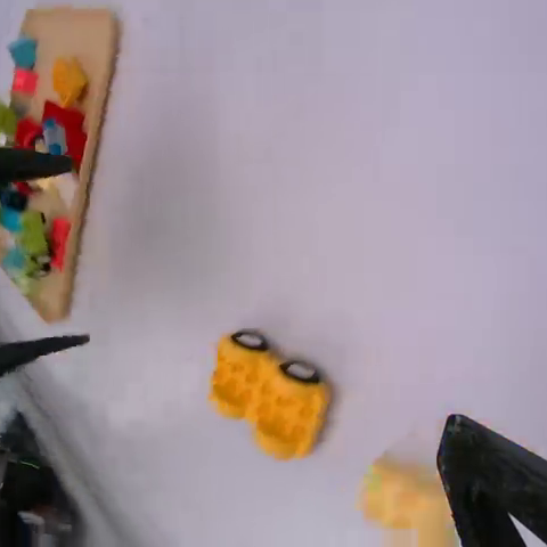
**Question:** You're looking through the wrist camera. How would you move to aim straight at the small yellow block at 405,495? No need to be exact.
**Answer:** Translate 0.10 m to the right and 0.14 m down.

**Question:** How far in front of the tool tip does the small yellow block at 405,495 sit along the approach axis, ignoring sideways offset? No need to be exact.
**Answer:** Around 0.09 m forward.

